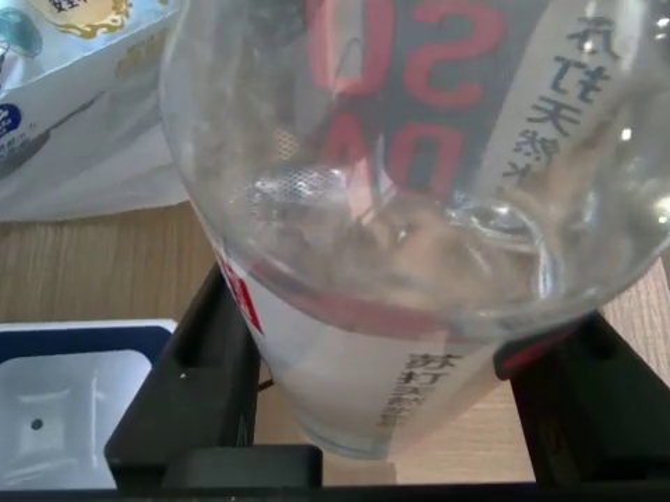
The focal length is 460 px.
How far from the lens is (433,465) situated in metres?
0.348

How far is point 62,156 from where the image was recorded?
0.721 feet

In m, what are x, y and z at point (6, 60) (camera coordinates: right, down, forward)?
(-0.122, -0.071, 0.167)

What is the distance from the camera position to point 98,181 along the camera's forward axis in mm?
253

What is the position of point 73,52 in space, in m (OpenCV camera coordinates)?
(-0.109, -0.083, 0.188)

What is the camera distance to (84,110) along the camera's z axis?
211mm

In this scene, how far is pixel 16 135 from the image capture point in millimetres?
183

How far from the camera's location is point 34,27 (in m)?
0.180

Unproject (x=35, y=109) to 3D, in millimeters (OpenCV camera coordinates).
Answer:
(-122, -58, 184)

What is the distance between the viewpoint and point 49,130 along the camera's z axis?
0.654ft

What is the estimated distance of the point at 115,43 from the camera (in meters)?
0.203

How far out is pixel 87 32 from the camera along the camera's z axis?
196 millimetres
